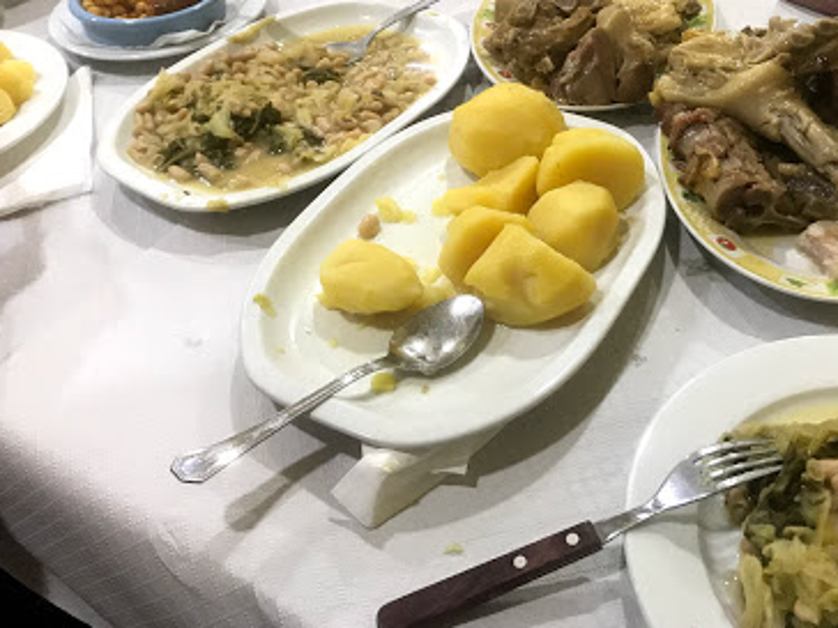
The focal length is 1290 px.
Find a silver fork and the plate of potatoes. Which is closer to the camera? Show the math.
Silver fork: at (576, 539), depth: about 63.0 cm
Plate of potatoes: at (445, 242), depth: about 78.2 cm
Depths: 63.0 < 78.2
Closer to the camera: silver fork
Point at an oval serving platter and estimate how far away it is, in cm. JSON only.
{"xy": [348, 341], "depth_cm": 76.5}
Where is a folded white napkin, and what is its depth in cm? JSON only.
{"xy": [401, 477], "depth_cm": 67.7}
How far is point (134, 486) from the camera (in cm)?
71.3
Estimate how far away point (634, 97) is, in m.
0.94
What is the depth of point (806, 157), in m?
0.81
